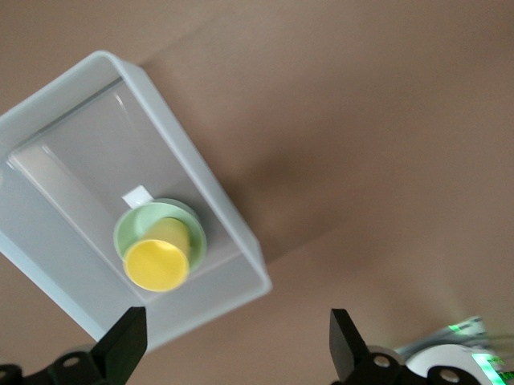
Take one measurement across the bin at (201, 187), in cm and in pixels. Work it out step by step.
Physical size: about 32.8 cm
Edge pixels: (29, 97), (185, 331)
Size in the image = sqrt((185 - 29)^2 + (331 - 97)^2) = 281 px
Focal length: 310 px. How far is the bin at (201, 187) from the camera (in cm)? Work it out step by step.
Depth = focal length * physical size / size in the image = 310 * 32.8 / 281 = 36.2 cm
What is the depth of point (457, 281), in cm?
53.4
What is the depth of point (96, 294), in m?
0.449
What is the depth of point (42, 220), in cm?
42.5
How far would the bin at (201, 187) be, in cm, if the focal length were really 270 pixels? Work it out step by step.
Depth = focal length * physical size / size in the image = 270 * 32.8 / 281 = 31.5 cm
